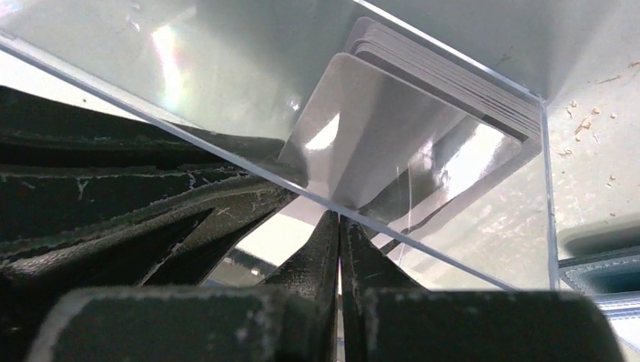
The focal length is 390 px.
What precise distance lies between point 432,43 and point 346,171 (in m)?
0.05

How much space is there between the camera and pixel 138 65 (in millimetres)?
151

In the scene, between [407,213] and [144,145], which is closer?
[144,145]

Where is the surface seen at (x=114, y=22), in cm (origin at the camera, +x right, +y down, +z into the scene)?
(-7.2, -5.6, 13.9)

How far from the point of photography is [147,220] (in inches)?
3.57

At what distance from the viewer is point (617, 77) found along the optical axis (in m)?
0.09

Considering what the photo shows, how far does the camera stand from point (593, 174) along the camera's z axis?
11.7cm

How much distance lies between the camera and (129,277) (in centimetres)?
10.4

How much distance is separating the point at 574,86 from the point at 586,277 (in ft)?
0.27

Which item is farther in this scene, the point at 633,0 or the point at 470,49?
the point at 470,49

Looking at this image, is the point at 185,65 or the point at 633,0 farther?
the point at 185,65

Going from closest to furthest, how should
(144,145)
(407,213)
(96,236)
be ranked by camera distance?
(96,236) → (144,145) → (407,213)

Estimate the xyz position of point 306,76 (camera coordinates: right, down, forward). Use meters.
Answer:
(-0.004, -0.034, 0.127)

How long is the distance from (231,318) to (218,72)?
12.0 centimetres

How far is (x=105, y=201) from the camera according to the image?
8.3 cm

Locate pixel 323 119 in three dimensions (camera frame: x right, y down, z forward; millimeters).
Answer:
(1, -19, 124)

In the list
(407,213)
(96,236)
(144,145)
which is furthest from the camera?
(407,213)

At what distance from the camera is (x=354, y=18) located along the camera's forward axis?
0.11 metres

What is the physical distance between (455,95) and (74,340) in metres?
0.10

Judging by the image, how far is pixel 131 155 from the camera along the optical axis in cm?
9.7

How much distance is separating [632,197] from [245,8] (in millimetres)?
134

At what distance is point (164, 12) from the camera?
12.8 cm

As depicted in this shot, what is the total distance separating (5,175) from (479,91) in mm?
107
